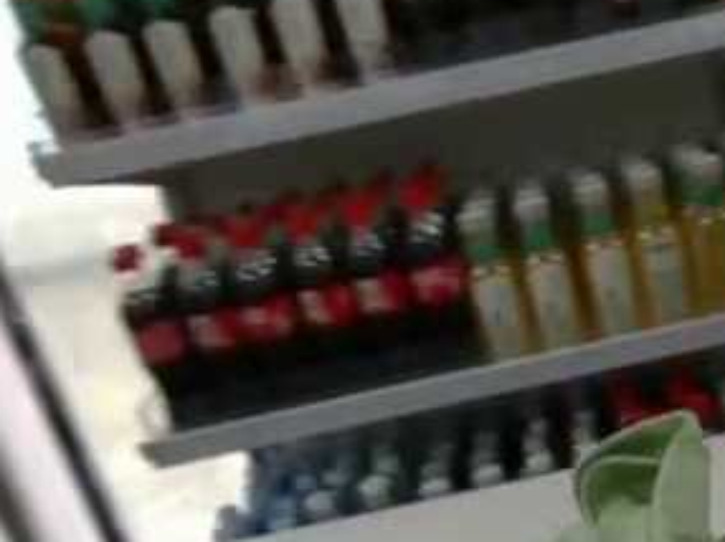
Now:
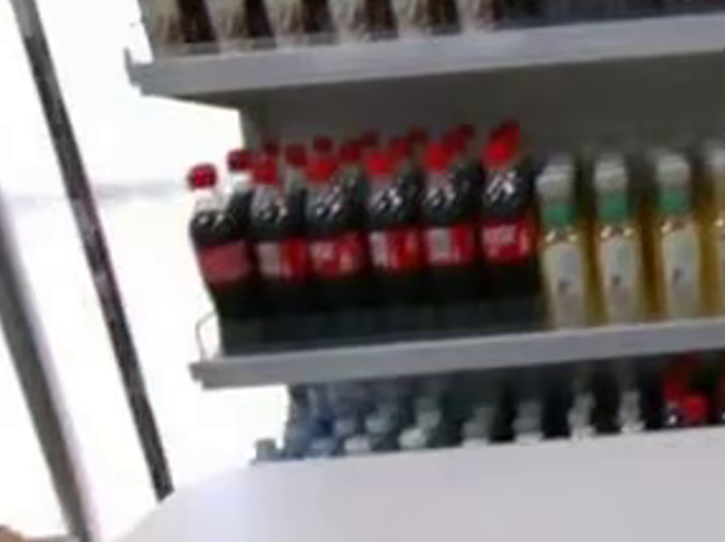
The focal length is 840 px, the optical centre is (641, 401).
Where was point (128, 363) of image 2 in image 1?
[75, 450]
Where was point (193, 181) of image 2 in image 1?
[119, 263]
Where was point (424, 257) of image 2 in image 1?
[357, 308]
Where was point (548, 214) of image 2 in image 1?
[474, 249]
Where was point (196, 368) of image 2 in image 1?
[146, 447]
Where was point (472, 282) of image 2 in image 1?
[408, 326]
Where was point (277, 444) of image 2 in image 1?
[239, 509]
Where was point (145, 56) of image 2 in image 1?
[51, 148]
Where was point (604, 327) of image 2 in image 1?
[545, 353]
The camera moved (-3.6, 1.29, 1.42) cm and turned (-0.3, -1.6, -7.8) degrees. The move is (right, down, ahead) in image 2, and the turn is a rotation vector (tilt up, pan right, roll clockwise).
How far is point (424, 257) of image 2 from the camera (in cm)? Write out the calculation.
Match in image 1: (357, 308)
Lens distortion: small
With the camera's turn undone = (357, 308) rotated by (0.3, 1.6, 7.8) degrees = (398, 269)
Shift in x = 398 - 424 = -26 px
Pixels from centre = 398 - 641 = -243 px
Depth = (focal length * move right - pixels from centre * move ahead) / shift = (840 * (-3.6) - (-243) * 1.42) / (-26) = (-3024 - (-345.06)) / (-26) = -2678.94 / (-26) = 103.0 cm
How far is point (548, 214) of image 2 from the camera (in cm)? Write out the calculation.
Match in image 1: (474, 249)
Lens distortion: small
With the camera's turn undone = (474, 249) rotated by (0.3, 1.6, 7.8) degrees = (520, 226)
Shift in x = 520 - 548 = -28 px
Pixels from centre = 520 - 641 = -121 px
Depth = (focal length * move right - pixels from centre * move ahead) / shift = (840 * (-3.6) - (-121) * 1.42) / (-28) = (-3024 - (-171.82)) / (-28) = -2852.18 / (-28) = 101.9 cm
